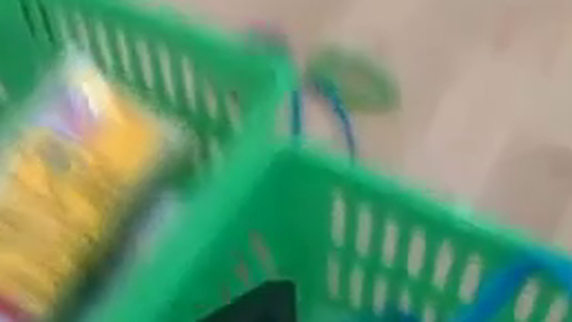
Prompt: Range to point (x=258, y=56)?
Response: About 18.6 centimetres.

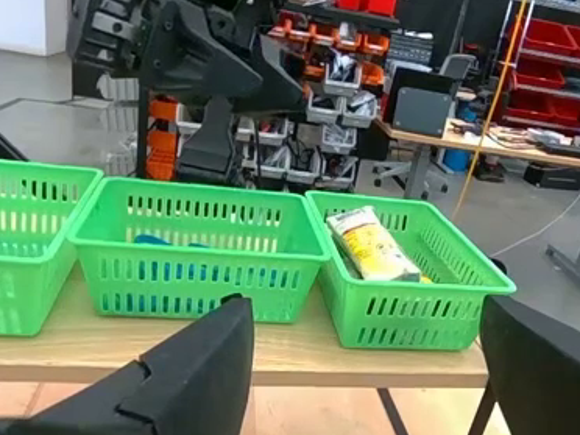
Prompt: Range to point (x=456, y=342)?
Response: About 32.4 centimetres.

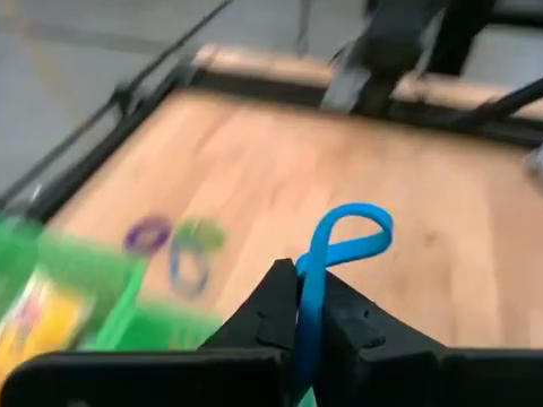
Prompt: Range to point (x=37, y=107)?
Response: About 218.2 centimetres.

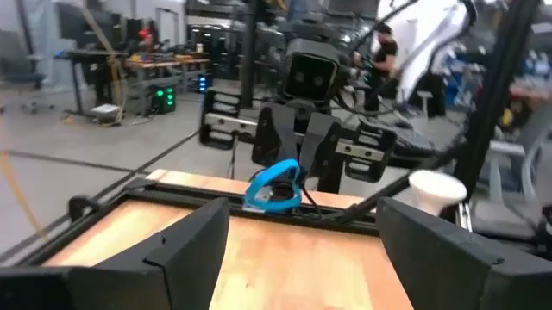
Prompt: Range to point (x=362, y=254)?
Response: About 54.6 centimetres.

